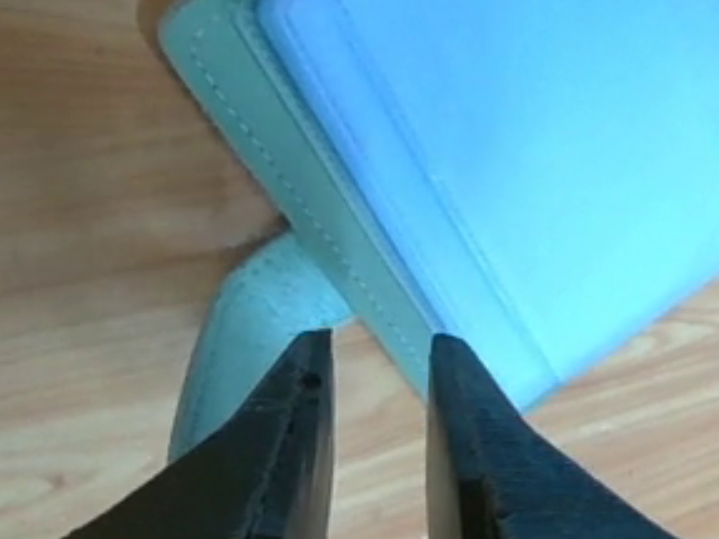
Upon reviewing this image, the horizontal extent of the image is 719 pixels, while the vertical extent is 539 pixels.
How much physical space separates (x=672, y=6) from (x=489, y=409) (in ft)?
0.25

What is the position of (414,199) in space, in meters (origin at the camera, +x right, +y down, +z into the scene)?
(0.008, -0.010, 0.157)

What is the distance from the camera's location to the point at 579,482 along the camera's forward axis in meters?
0.09

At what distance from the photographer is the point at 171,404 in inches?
6.80

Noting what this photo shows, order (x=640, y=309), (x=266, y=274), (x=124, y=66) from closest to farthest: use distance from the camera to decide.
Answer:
1. (x=124, y=66)
2. (x=266, y=274)
3. (x=640, y=309)

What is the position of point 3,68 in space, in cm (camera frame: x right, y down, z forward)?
(-4.4, -2.5, 13.3)

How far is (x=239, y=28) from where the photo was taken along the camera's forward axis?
136 mm

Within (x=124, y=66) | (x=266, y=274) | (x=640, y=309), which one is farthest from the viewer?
(x=640, y=309)

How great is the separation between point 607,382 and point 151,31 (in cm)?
12.0

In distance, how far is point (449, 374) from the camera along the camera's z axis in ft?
0.41

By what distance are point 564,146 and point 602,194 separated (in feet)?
0.04

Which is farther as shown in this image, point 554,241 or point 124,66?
point 554,241

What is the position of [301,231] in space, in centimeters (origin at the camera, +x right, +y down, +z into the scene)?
(-0.8, -0.6, 15.9)

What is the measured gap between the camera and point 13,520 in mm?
173

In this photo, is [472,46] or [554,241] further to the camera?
[554,241]

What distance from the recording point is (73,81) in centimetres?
13.8

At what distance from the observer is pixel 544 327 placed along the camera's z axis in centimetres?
18.1

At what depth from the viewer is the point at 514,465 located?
9.8 cm

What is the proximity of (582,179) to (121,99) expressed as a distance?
71 mm

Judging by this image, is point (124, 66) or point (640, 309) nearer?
point (124, 66)

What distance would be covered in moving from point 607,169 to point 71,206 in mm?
81

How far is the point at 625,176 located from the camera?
171mm

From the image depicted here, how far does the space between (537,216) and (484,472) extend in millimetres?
79
